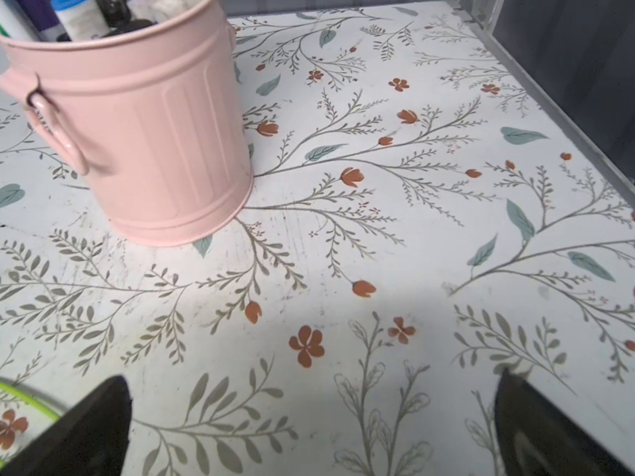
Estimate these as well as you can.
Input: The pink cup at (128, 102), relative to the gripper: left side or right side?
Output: The pink cup at (128, 102)? left.
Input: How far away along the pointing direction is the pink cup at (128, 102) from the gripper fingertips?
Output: 7.0 centimetres ahead.
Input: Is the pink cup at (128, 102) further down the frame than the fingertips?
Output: No.
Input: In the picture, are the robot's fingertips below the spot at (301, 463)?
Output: No.
